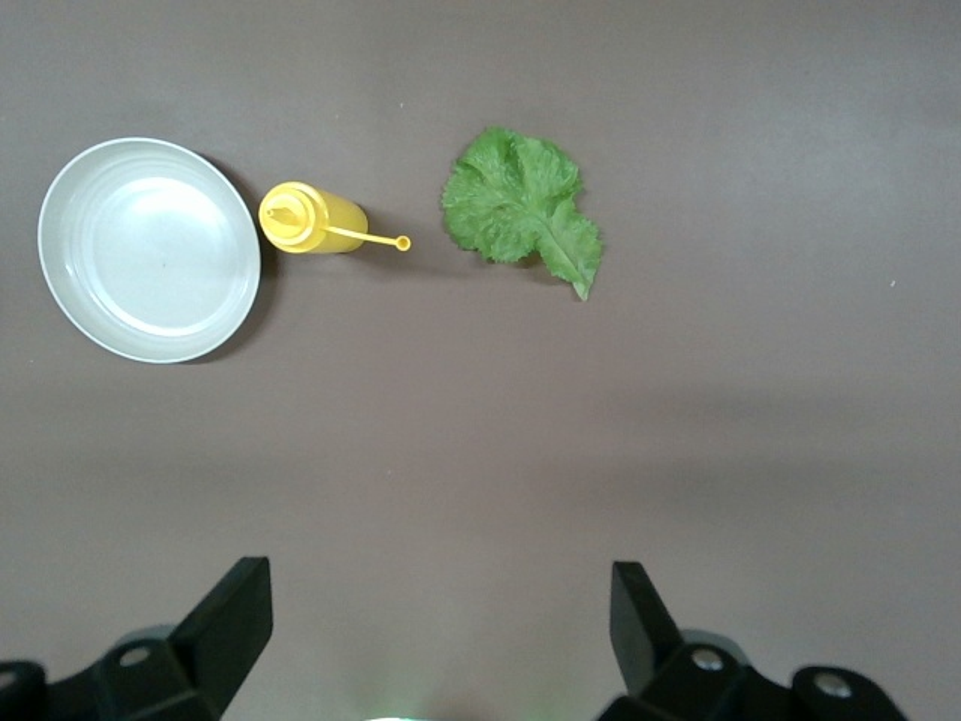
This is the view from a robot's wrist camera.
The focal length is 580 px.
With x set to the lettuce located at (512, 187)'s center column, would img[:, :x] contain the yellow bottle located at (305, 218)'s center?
yes
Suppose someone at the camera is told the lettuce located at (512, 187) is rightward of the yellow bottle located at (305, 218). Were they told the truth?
yes
